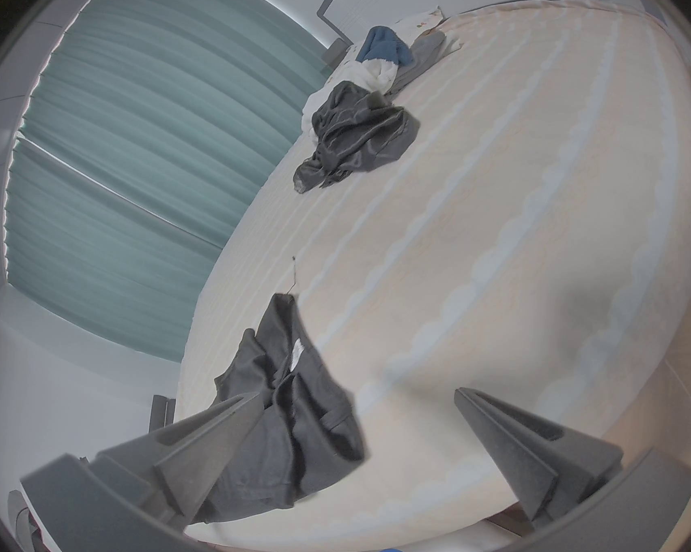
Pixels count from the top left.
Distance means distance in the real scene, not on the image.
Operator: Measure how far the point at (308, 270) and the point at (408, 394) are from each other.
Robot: roughly 20.1 centimeters
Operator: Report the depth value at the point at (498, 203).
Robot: roughly 12.6 centimeters
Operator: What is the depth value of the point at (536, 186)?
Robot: roughly 10.7 centimeters
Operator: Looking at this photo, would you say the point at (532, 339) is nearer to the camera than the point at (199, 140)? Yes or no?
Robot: yes
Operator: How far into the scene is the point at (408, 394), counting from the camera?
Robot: roughly 11.6 centimeters
